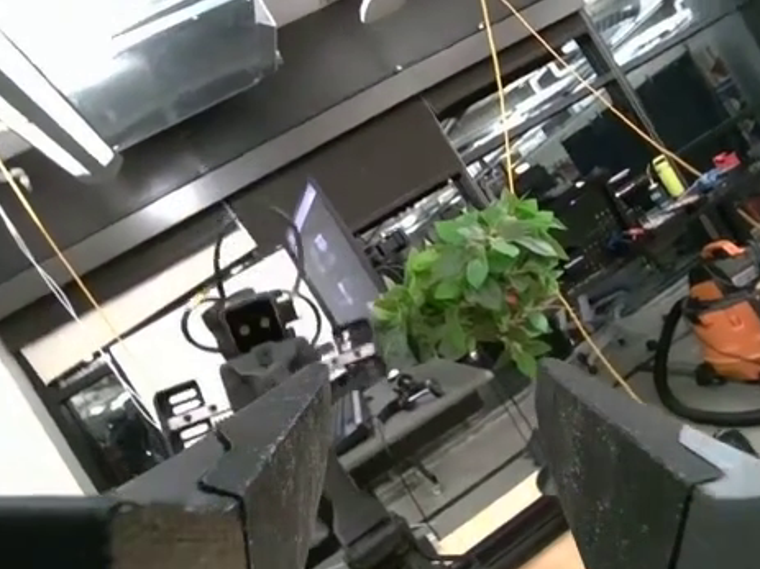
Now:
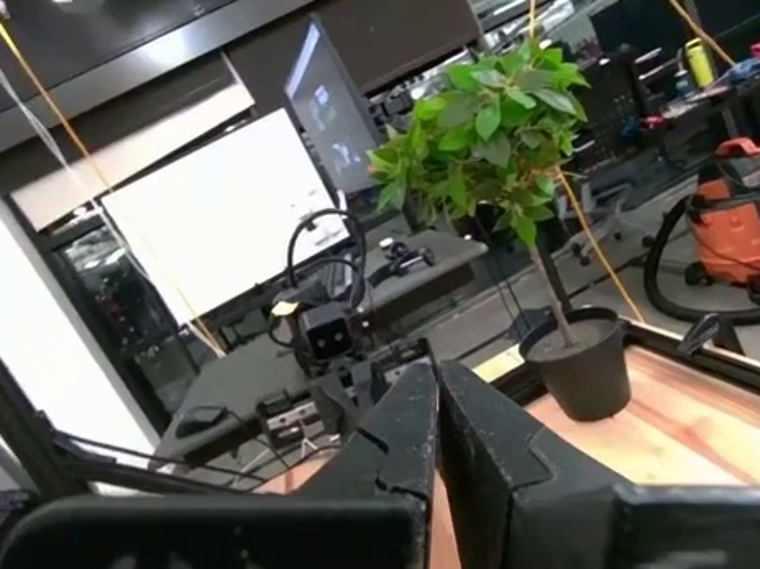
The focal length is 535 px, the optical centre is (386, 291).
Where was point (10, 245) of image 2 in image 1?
[17, 401]
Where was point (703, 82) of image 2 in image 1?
[675, 193]
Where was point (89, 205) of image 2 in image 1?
[97, 355]
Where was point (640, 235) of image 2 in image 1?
[644, 339]
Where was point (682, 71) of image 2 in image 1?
[653, 184]
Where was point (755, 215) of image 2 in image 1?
[752, 312]
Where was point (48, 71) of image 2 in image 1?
[63, 234]
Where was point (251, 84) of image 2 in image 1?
[253, 229]
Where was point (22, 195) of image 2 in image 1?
[32, 351]
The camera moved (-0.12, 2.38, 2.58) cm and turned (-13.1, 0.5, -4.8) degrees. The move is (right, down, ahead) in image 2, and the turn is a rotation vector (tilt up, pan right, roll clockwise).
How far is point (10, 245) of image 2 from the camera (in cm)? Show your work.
Same point in image 1: (17, 401)
Lens distortion: small
With the camera's turn undone = (17, 401) rotated by (13.1, -0.5, 4.8) degrees = (12, 247)
Disparity in x = 12 - 10 = 2 px, too small to triangulate
Depth by eye ≈ 327.8 cm
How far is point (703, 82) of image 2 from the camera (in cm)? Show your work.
Same point in image 1: (675, 193)
Lens distortion: small
With the camera's turn undone = (675, 193) rotated by (13.1, -0.5, 4.8) degrees = (701, 86)
Disparity in y = 86 - 82 = 4 px, too small to triangulate
Depth by eye ≈ 293.9 cm
